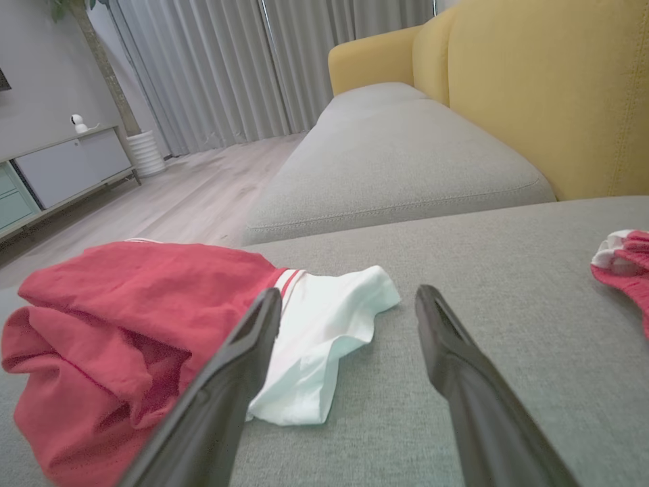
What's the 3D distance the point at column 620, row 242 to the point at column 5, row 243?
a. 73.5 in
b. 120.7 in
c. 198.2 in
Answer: b
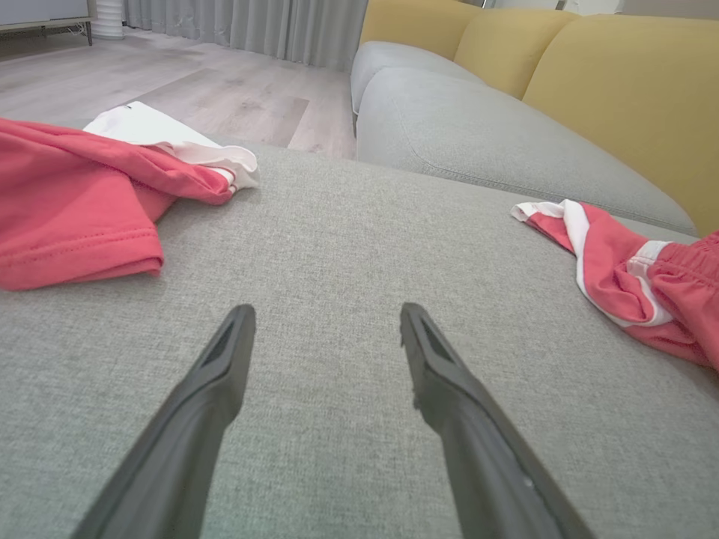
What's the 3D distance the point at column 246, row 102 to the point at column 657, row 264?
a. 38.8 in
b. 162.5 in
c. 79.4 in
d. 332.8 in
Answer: c
